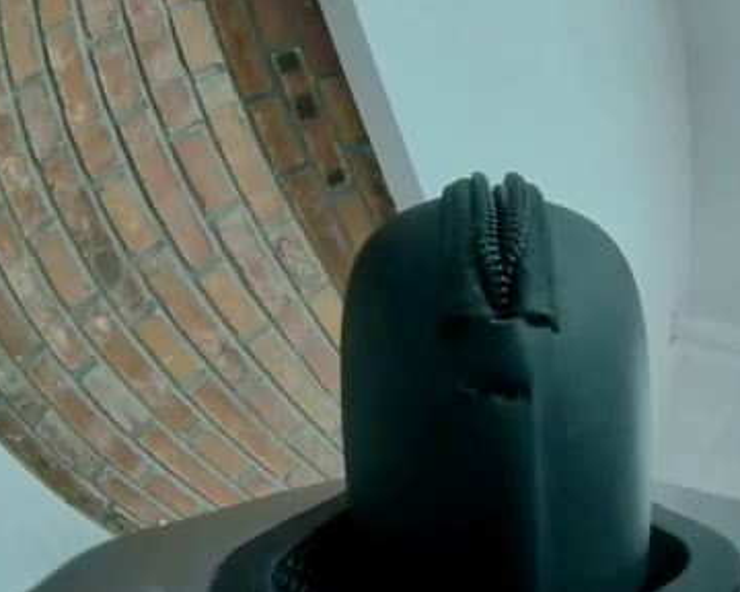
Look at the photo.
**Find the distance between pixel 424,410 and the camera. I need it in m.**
0.055 metres.

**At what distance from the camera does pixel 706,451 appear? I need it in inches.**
55.8 inches.

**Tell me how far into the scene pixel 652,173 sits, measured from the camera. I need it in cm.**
75.9 centimetres.

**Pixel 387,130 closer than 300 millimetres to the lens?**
No.

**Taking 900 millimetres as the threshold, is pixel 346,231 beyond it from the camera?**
No.

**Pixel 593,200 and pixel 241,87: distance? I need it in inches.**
29.2 inches.

